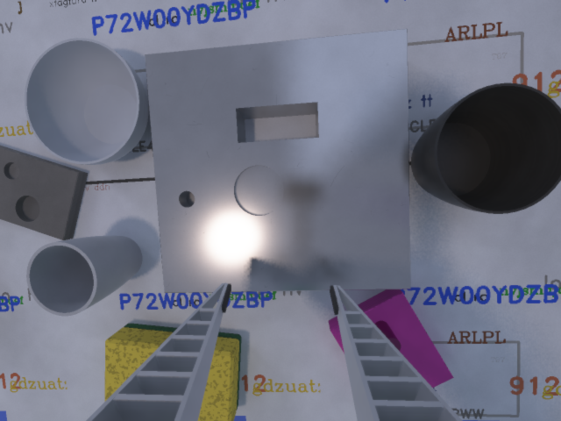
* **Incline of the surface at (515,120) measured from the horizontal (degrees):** 81
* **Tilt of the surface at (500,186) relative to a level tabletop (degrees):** 79
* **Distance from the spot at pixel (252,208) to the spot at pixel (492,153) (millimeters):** 175
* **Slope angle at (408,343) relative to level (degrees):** 0
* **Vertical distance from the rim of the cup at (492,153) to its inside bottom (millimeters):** 47
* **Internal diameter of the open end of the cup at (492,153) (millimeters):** 68
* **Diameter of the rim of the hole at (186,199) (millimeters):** 12
